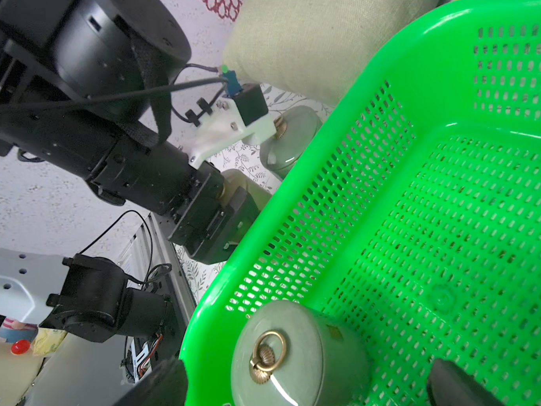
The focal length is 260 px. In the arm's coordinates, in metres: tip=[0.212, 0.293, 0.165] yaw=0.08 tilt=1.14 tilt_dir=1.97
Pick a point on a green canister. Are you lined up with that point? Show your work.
Green canister: pixel (301, 370)
Where the gripper would land, going straight down: (421, 396)
Gap right in the image: about -0.045 m
Gap up in the image: about 0.011 m
Image right, in the arm's axes = (cos(yaw), sin(yaw)) = (cos(0.08), sin(0.08)) = (0.997, 0.080)
Image up, in the arm's axes = (-sin(yaw), cos(yaw)) = (-0.080, 0.997)
Move = gap right * image right + gap up * image up = -0.045 * (0.997, 0.080) + 0.011 * (-0.080, 0.997) = (-0.046, 0.007) m
Goal = tip + move = (0.212, 0.293) + (-0.046, 0.007) = (0.166, 0.300) m
Length of the move = sqrt((-0.046)^2 + 0.007^2) = 0.047 m
Lined up (within 0.02 m)? 0.047 >= 0.02, so no
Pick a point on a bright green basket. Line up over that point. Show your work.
Bright green basket: pixel (471, 219)
Where the gripper would land, going straight down: (421, 396)
Gap right in the image: about 0.070 m
Gap up in the image: about 0.124 m
Image right, in the arm's axes = (cos(yaw), sin(yaw)) = (cos(0.08), sin(0.08)) = (0.997, 0.080)
Image up, in the arm's axes = (-sin(yaw), cos(yaw)) = (-0.080, 0.997)
Move = gap right * image right + gap up * image up = 0.070 * (0.997, 0.080) + 0.124 * (-0.080, 0.997) = (0.060, 0.129) m
Goal = tip + move = (0.212, 0.293) + (0.060, 0.129) = (0.272, 0.422) m
Length of the move = sqrt(0.060^2 + 0.129^2) = 0.142 m
Already lined up (within 0.02 m)? 0.142 >= 0.02, so no
